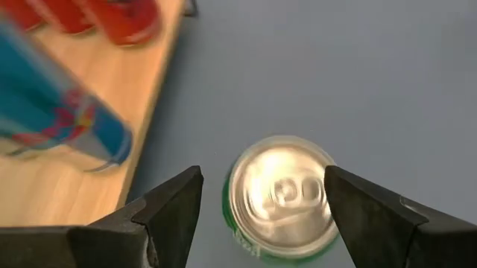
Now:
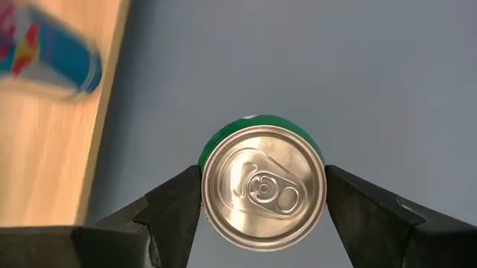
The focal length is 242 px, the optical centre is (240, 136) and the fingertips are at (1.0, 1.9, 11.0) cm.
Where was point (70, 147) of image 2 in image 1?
[95, 217]
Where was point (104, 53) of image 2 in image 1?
[136, 129]
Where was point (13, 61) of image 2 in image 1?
[72, 131]
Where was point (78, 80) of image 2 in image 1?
[113, 151]
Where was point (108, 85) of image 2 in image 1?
[134, 161]
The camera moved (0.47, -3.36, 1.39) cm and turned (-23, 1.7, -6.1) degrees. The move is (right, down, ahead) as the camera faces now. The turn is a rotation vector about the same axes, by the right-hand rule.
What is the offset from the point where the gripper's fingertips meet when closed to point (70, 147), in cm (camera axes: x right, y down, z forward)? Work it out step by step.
Match in image 1: (95, 217)
Lens distortion: small
Corrected for the turn = (95, 217) rotated by (23, -1.7, 6.1) degrees = (88, 102)
Shift in y = 102 - 147 = -45 px
Pixels from centre = 102 - 136 = -34 px
Depth = (focal length * move down - pixels from centre * move ahead) / shift = (242 * (-3.36) - (-34) * 1.39) / (-45) = (-813.12 - (-47.26)) / (-45) = -765.86 / (-45) = 17.0 cm
Right of the camera ~ -12.1 cm
Down from the camera ~ 0.7 cm
Offset = (right, down, depth) - fingertips = (-12.1, 0.7, 17.0) - (1.0, 1.9, 11.0) = (-13.1, -1.2, 6.0) cm
Would closing now pinch that exact spot? no
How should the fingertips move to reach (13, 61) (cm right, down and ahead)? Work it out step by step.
Match in image 1: (72, 131)
Lens distortion: small
Corrected for the turn = (72, 131) rotated by (23, -1.7, 6.1) degrees = (48, 4)
Shift in y = 4 - 61 = -57 px
Pixels from centre = 4 - 136 = -132 px
Depth = (focal length * move down - pixels from centre * move ahead) / shift = (242 * (-3.36) - (-132) * 1.39) / (-57) = (-813.12 - (-183.48)) / (-57) = -629.64 / (-57) = 11.0 cm
Right of the camera = (x - centre x) * depth / focal length = (13 - 240) * 11.0 / 242 = -10.3 cm
Down from the camera = (y - centre y) * depth / focal length = (61 - 136) * 11.0 / 242 = -3.4 cm
Offset = (right, down, depth) - fingertips = (-10.3, -3.4, 11.0) - (1.0, 1.9, 11.0) = (-11.3, -5.3, 0.0) cm
Would closing now pinch that exact spot? no
